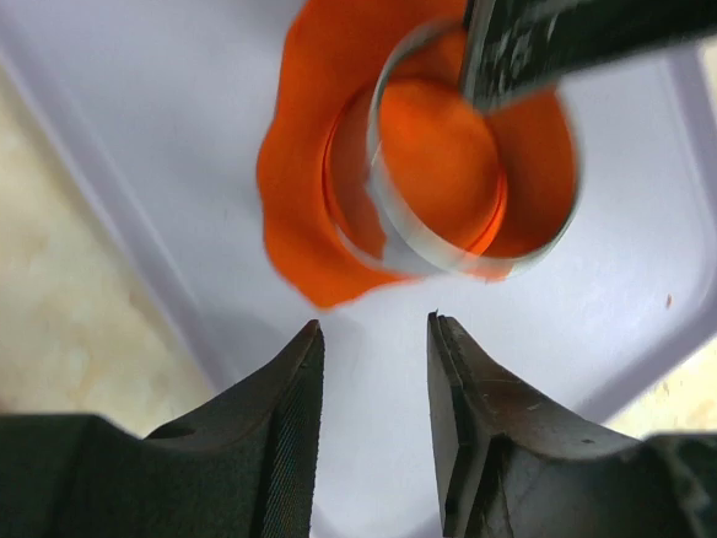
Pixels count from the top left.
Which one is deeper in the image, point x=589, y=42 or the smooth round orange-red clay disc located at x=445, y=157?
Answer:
The smooth round orange-red clay disc located at x=445, y=157
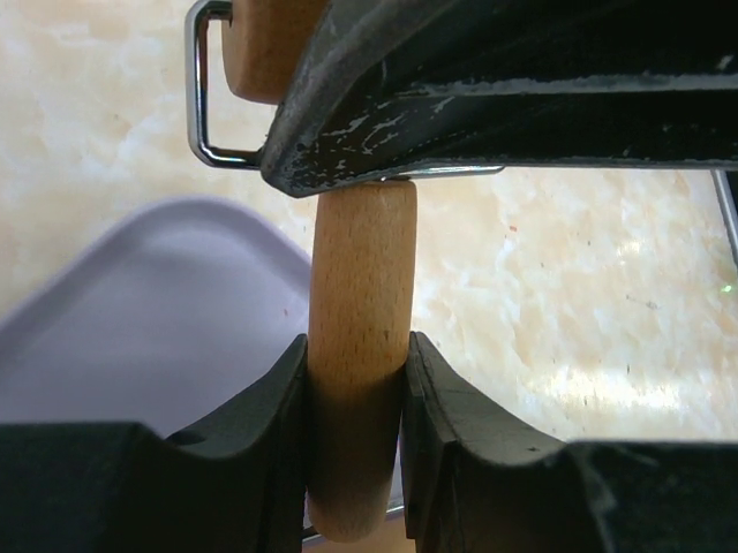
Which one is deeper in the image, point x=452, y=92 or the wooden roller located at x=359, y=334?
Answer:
The wooden roller located at x=359, y=334
